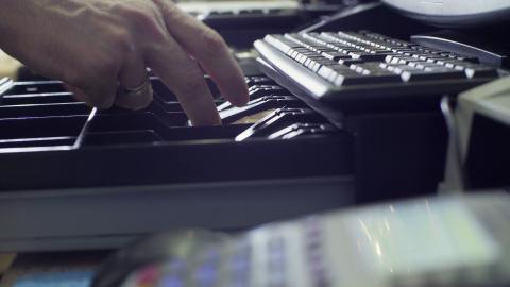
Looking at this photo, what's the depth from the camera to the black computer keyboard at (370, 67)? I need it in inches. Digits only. 41.6
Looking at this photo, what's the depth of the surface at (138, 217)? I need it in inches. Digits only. 39.9
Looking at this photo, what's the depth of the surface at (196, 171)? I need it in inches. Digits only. 39.2
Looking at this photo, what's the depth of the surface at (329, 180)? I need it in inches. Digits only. 39.7
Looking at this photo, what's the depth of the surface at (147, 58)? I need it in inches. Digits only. 44.1
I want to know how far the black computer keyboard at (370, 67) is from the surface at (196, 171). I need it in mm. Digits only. 219
